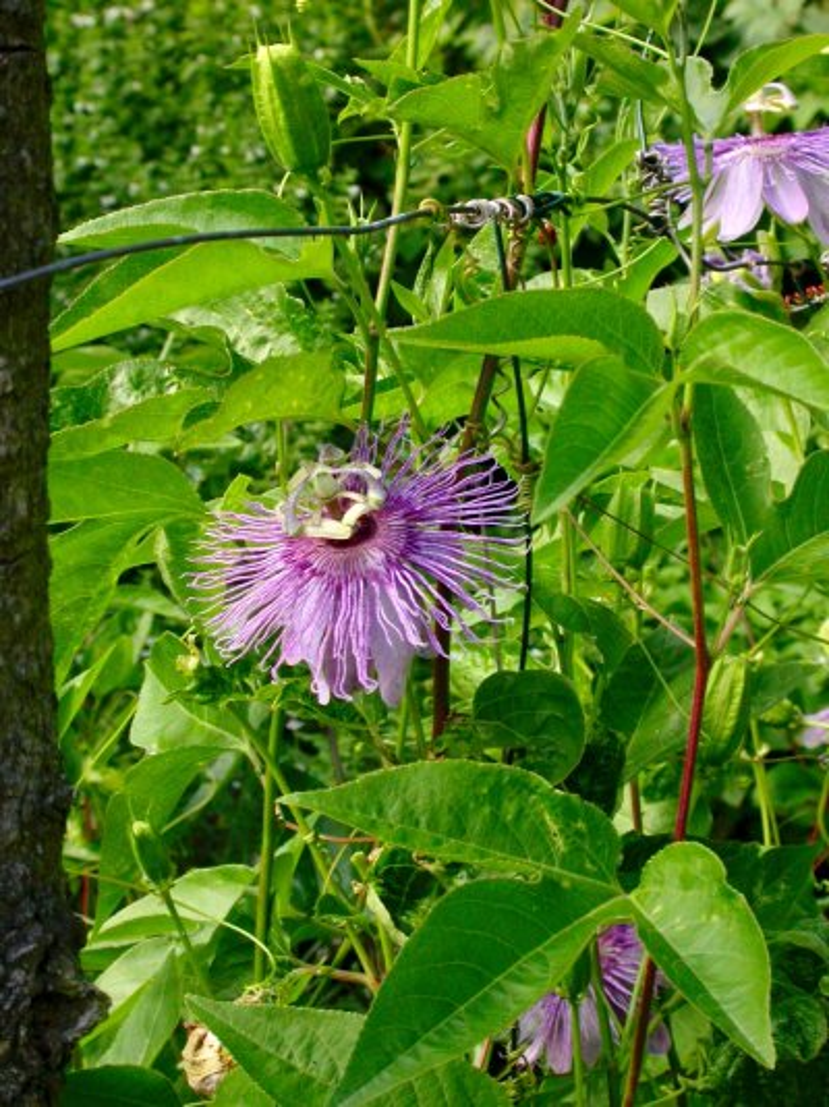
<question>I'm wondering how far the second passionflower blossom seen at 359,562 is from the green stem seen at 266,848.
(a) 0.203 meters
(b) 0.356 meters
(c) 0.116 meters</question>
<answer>(c) 0.116 meters</answer>
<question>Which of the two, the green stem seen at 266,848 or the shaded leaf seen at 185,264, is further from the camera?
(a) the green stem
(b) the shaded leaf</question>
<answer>(a) the green stem</answer>
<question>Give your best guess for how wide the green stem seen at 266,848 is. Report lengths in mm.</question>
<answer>3 millimeters</answer>
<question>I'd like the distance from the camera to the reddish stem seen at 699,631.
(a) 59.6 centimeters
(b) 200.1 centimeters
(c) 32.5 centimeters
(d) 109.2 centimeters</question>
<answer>(a) 59.6 centimeters</answer>
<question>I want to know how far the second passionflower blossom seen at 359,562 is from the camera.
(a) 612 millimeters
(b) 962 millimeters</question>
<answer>(a) 612 millimeters</answer>
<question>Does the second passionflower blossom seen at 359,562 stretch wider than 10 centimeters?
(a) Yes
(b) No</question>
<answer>(b) No</answer>
